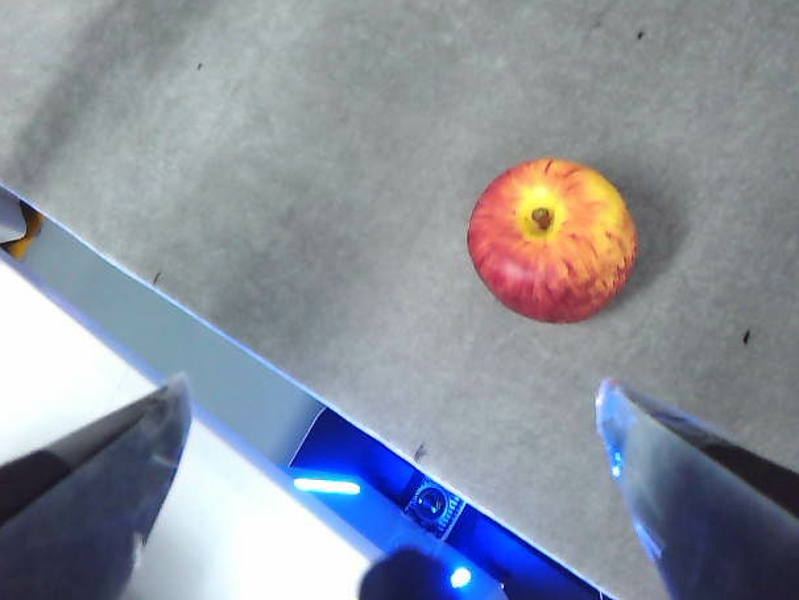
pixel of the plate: No plate visible.
apple pixel: column 551, row 240
